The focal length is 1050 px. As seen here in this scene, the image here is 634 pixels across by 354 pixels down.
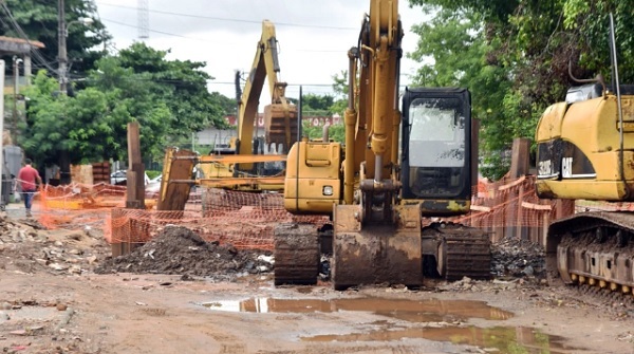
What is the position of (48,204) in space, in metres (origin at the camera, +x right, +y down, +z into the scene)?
(-6.83, 0.70, 26.56)

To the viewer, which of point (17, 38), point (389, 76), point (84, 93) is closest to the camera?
point (389, 76)

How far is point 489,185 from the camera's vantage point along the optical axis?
21047 millimetres

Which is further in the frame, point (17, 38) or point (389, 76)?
point (17, 38)

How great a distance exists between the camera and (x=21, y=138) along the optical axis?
3869 centimetres

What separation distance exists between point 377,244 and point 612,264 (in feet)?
10.4

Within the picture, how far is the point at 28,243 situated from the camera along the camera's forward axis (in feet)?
60.9

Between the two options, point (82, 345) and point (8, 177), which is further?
point (8, 177)

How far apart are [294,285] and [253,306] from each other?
2186 millimetres

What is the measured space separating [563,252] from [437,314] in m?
2.75

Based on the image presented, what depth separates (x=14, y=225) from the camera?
19922 millimetres

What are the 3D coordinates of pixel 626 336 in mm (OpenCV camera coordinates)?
(2858, 1475, 9672)

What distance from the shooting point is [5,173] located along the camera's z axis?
89.4 ft

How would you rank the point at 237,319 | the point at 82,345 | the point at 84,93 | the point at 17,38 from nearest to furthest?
1. the point at 82,345
2. the point at 237,319
3. the point at 84,93
4. the point at 17,38

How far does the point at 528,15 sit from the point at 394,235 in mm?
4445

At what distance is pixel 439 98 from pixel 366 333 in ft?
19.3

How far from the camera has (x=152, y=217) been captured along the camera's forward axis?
19.6 m

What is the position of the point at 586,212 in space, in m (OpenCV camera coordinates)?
(3.21, 0.43, 12.43)

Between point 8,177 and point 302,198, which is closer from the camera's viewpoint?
point 302,198

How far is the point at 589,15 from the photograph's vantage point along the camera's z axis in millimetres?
13945

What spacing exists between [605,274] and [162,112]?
34585 millimetres

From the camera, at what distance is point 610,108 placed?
11.4 metres

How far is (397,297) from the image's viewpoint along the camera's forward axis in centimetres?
1311
